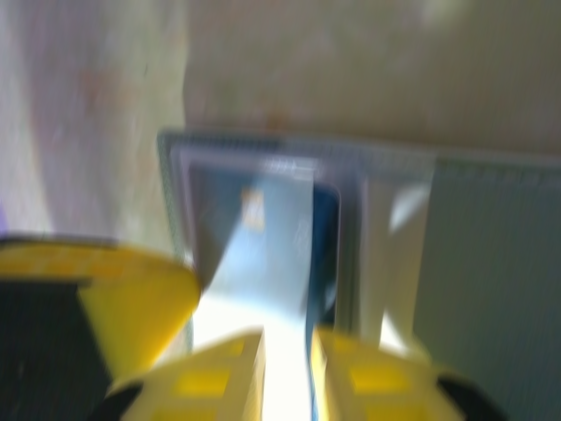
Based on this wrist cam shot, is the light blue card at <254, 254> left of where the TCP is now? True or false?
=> True.
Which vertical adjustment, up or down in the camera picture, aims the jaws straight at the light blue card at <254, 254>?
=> up
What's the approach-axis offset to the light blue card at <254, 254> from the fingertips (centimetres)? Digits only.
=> 1.7
